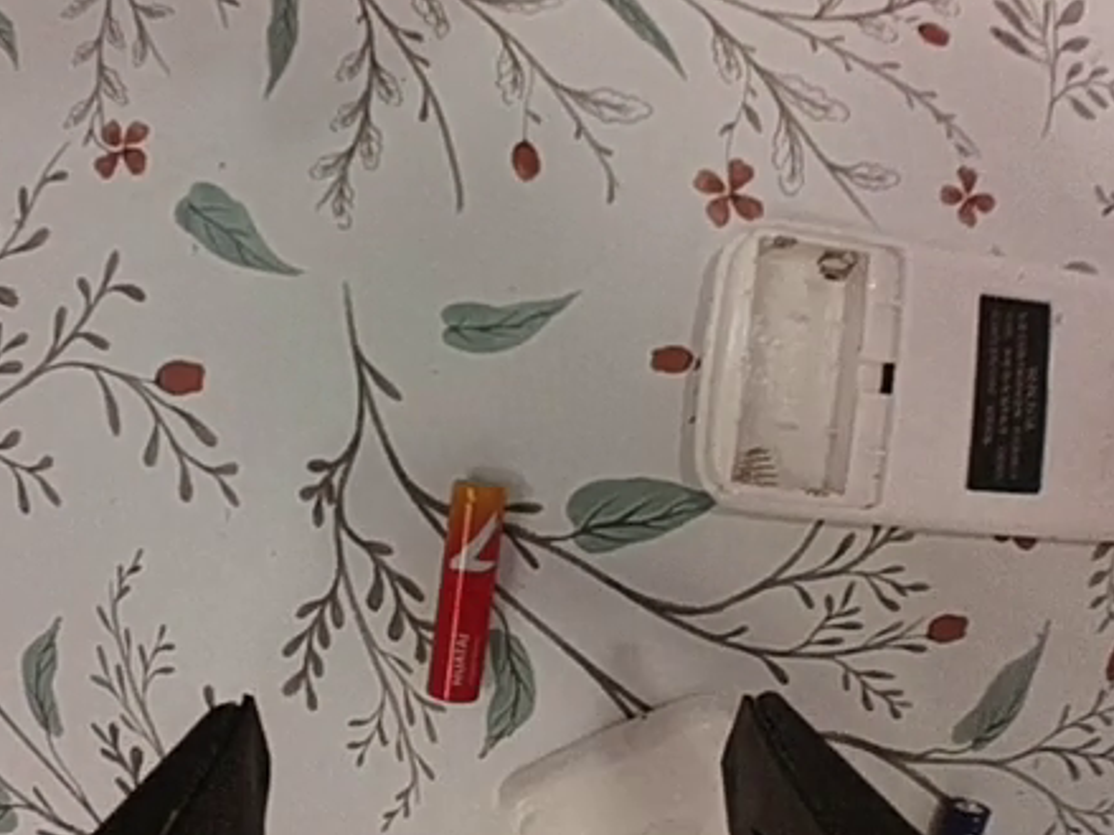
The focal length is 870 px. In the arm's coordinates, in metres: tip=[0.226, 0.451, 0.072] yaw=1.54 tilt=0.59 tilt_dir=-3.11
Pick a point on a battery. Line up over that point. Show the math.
Battery: at (468, 628)
Where the gripper would land: (506, 627)
Error right in the image: about -0.007 m
Error up in the image: about 0.002 m
Image right, in the arm's axes = (cos(yaw), sin(yaw)) = (cos(1.54), sin(1.54)) = (0.031, 1.000)
Image up, in the arm's axes = (-sin(yaw), cos(yaw)) = (-1.000, 0.031)
Move = error right * image right + error up * image up = -0.007 * (0.031, 1.000) + 0.002 * (-1.000, 0.031) = (-0.002, -0.007) m
Target = tip + move = (0.226, 0.451) + (-0.002, -0.007) = (0.224, 0.444) m
Distance to move = sqrt((-0.002)^2 + (-0.007)^2) = 0.007 m
Lined up before moving (within 0.02 m)? 0.007 < 0.02, so yes
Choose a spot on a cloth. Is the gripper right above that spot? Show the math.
Cloth: at (49, 331)
Where the gripper would land: (506, 627)
Error right in the image: about -0.101 m
Error up in the image: about 0.061 m
Image right, in the arm's axes = (cos(yaw), sin(yaw)) = (cos(1.54), sin(1.54)) = (0.031, 1.000)
Image up, in the arm's axes = (-sin(yaw), cos(yaw)) = (-1.000, 0.031)
Move = error right * image right + error up * image up = -0.101 * (0.031, 1.000) + 0.061 * (-1.000, 0.031) = (-0.064, -0.099) m
Target = tip + move = (0.226, 0.451) + (-0.064, -0.099) = (0.162, 0.352) m
Distance to move = sqrt((-0.064)^2 + (-0.099)^2) = 0.118 m
Lined up (within 0.02 m)? 0.118 >= 0.02, so no
